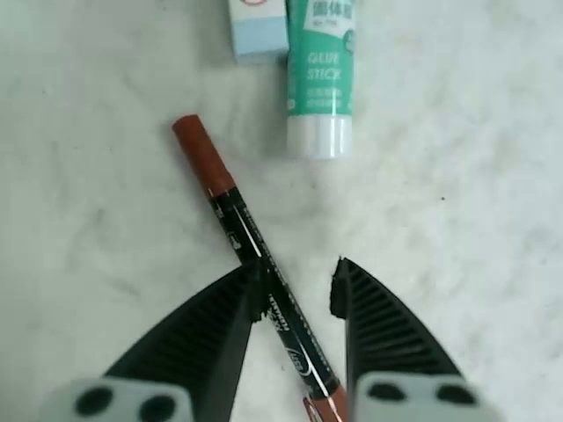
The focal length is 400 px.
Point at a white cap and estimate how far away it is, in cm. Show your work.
Position in the image: (319, 137)
Opposite edges: (288, 136), (351, 136)
Apparent size = 351 - 288 = 63 px
True size: about 1.9 cm
Distance = focal length * true size / apparent size = 400 * 1.9 / 63 = 12.1 cm
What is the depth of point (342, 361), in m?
0.143
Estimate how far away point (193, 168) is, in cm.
12.4
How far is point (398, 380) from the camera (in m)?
0.078
